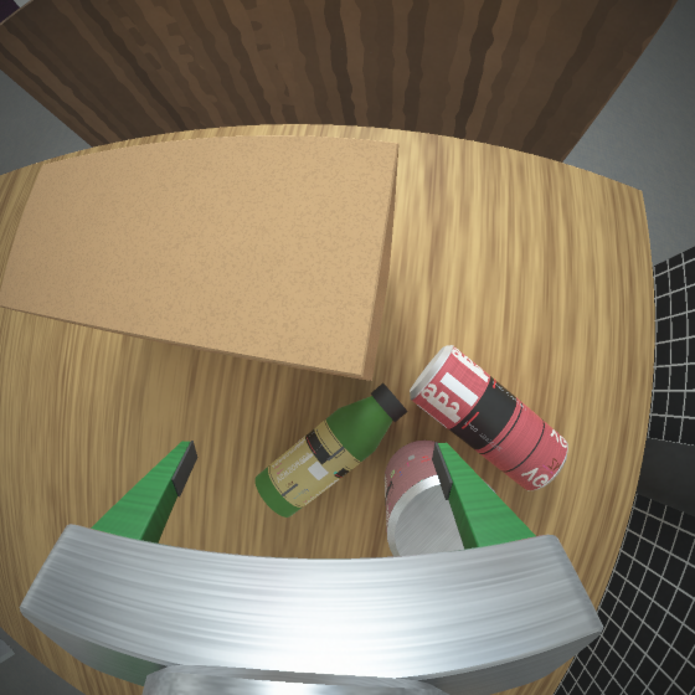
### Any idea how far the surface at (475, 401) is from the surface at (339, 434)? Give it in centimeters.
10.1 cm

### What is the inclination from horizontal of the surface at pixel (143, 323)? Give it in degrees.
0 deg

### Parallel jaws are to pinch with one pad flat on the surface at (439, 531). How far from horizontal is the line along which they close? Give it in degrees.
90 deg

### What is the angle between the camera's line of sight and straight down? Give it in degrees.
8 deg

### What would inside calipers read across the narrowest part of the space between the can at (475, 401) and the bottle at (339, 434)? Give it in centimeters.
0.7 cm

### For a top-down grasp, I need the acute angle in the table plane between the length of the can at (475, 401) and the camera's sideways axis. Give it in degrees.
39 deg

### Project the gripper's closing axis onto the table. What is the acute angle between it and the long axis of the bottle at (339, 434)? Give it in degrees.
40 deg

